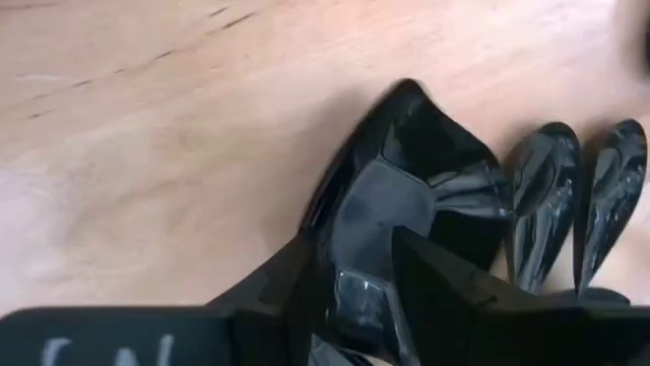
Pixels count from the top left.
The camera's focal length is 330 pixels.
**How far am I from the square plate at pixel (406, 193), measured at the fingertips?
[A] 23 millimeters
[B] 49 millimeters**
[A] 23 millimeters

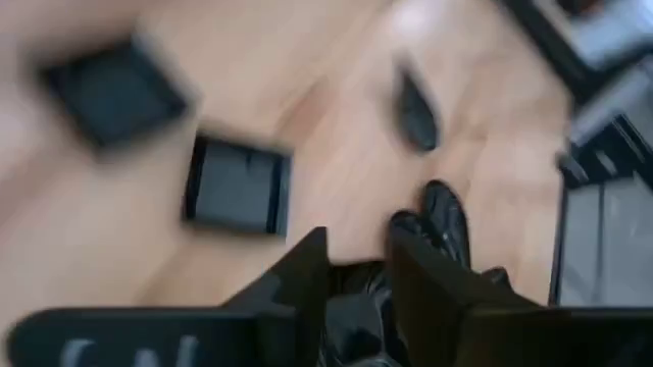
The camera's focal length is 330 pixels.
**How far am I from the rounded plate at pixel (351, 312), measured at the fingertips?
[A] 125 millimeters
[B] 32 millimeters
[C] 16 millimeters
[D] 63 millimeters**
[A] 125 millimeters

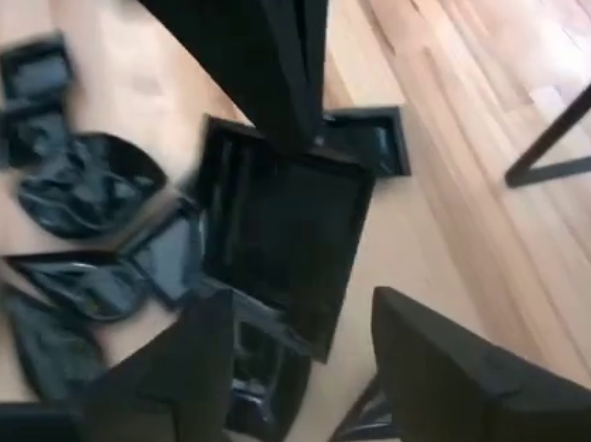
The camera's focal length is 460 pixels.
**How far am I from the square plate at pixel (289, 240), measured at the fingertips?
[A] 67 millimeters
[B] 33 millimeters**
[B] 33 millimeters

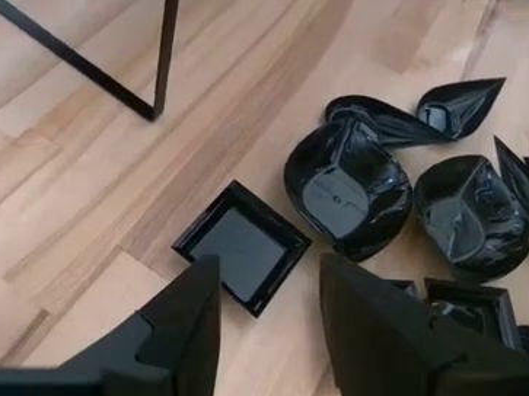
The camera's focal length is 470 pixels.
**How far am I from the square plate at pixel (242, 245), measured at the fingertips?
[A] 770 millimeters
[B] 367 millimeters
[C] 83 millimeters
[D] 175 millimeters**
[D] 175 millimeters

